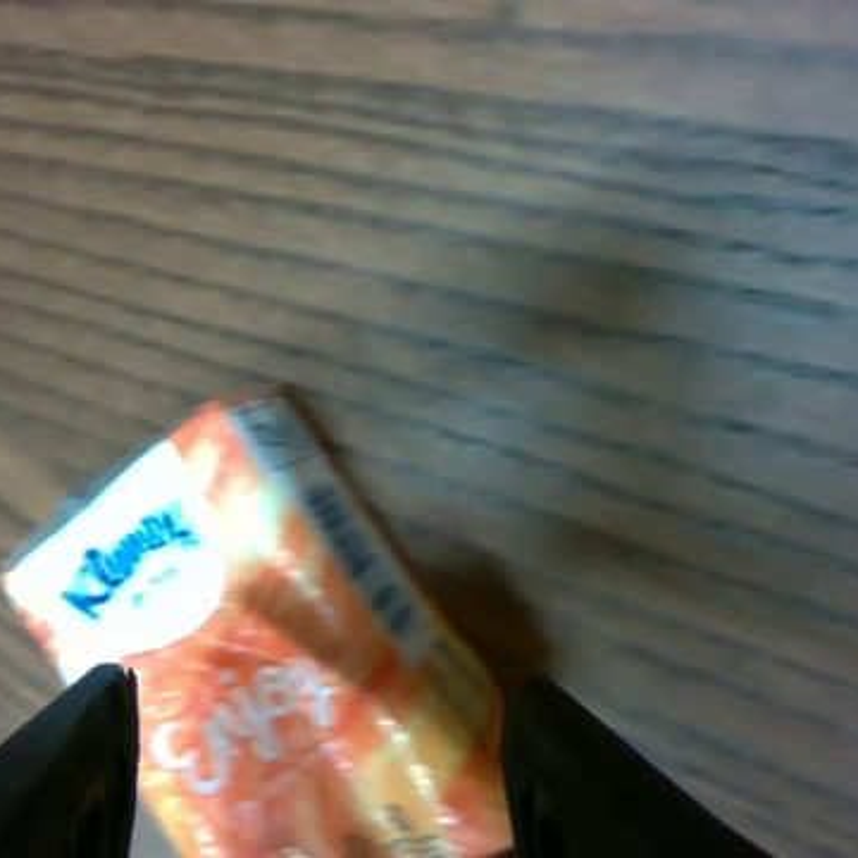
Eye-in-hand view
gripper tip distance to the orange tissue pack located at (x=251, y=623): 22 millimetres
